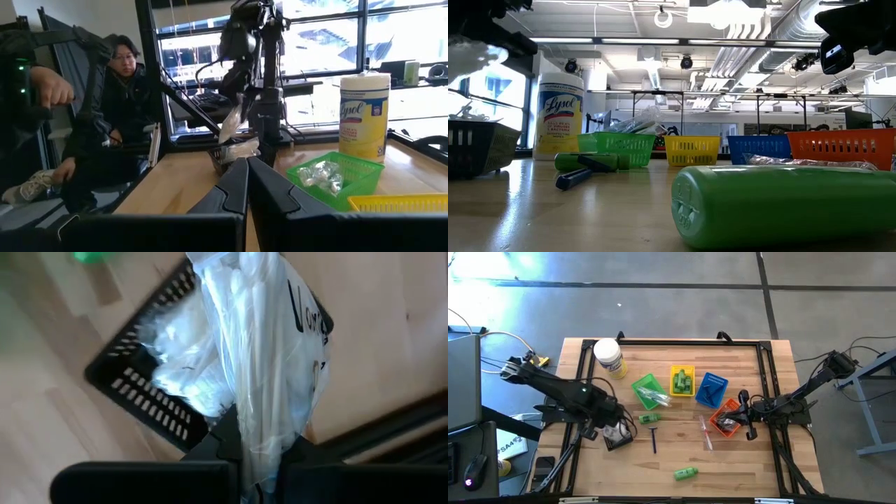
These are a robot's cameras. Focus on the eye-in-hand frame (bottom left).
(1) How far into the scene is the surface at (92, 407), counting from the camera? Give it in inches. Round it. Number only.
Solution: 8
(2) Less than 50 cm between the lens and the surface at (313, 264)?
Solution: yes
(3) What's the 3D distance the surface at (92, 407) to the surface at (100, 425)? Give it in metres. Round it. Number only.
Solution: 0.02
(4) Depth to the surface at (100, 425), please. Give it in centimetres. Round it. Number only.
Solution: 22
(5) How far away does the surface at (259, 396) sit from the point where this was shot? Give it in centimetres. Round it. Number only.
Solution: 7
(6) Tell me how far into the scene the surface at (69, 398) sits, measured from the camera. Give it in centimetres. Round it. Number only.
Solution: 21
